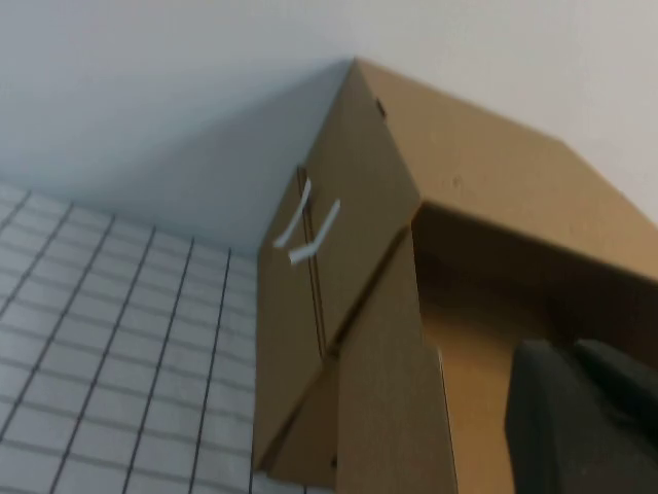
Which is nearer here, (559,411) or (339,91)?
(559,411)

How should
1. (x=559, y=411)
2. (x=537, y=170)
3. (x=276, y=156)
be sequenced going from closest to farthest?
(x=559, y=411) < (x=537, y=170) < (x=276, y=156)

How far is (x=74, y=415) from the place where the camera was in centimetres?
47.7

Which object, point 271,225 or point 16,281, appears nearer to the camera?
point 16,281

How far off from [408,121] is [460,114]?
119 mm

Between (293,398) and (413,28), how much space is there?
37.0 centimetres

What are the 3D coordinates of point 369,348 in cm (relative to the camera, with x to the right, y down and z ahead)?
(2.7, 5.4, 36.2)

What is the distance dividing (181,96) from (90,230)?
0.574ft

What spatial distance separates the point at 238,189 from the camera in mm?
702

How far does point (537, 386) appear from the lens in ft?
0.32

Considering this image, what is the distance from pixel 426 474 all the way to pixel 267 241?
0.47 meters

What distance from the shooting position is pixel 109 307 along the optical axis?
587 millimetres

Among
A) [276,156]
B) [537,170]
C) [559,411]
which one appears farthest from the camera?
[276,156]

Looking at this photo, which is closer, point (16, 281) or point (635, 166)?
point (16, 281)

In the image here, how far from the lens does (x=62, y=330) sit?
21.28 inches

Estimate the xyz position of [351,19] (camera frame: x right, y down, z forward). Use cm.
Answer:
(2.7, -22.4, 59.4)

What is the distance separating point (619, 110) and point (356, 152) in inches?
13.22

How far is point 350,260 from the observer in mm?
425

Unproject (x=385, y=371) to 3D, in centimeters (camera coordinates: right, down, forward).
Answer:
(3.4, 6.2, 33.5)

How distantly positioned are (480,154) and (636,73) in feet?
0.86

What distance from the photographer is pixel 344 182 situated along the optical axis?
500mm

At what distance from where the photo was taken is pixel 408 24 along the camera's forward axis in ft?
1.97

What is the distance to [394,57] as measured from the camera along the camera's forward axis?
0.62 meters
